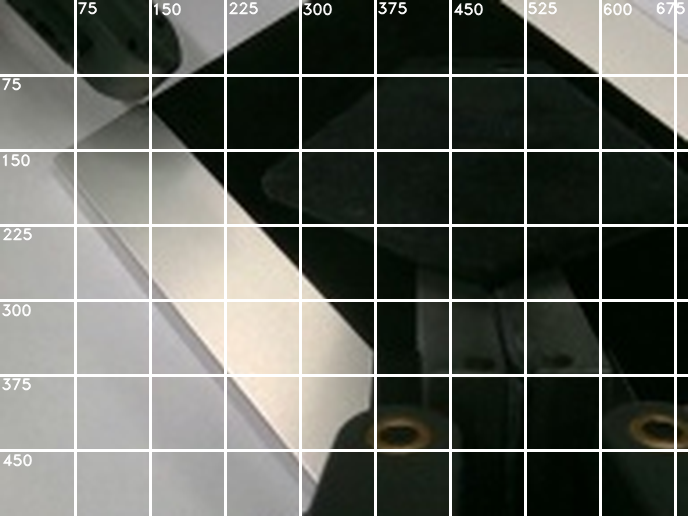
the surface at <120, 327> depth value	19.8cm
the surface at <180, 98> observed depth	22.5cm
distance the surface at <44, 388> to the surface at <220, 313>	4.4cm
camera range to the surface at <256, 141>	21.5cm
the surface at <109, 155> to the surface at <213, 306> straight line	5.6cm
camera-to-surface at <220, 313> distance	19.3cm
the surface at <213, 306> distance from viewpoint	19.4cm
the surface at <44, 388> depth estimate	19.2cm
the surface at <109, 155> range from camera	21.8cm
